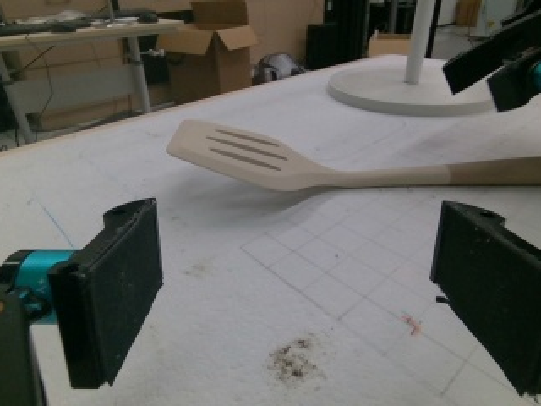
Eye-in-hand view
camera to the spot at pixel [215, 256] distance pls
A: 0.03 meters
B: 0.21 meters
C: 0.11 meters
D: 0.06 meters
B

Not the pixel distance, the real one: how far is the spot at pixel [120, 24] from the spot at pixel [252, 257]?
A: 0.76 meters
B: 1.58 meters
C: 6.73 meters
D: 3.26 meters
B

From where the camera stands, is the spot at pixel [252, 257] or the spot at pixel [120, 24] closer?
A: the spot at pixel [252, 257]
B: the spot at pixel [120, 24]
A

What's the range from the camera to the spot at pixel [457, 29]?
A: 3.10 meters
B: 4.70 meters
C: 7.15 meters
B

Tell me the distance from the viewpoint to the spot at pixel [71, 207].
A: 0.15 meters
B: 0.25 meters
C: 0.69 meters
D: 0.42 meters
B

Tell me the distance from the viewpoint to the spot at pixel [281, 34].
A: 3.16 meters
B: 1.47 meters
A

